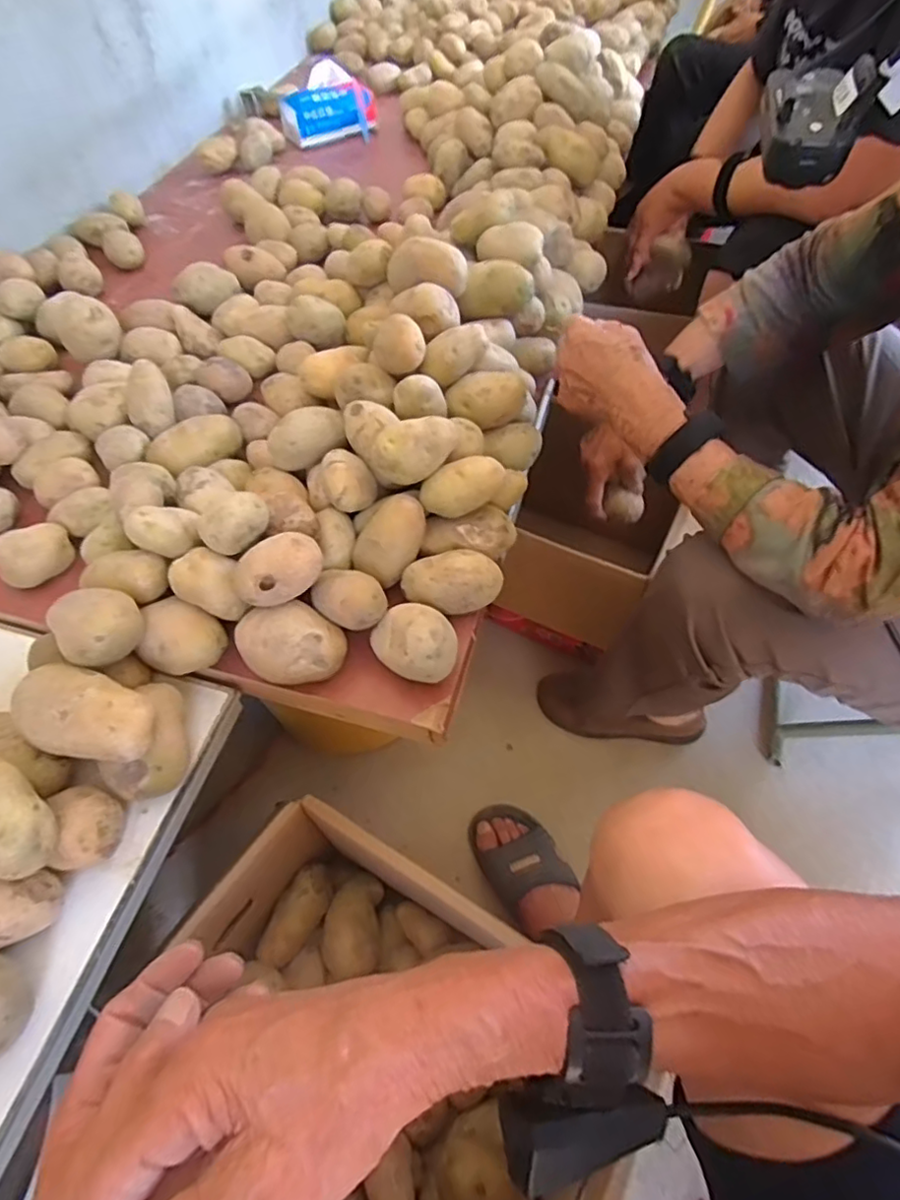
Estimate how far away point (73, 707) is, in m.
0.42
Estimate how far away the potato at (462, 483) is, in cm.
53.1
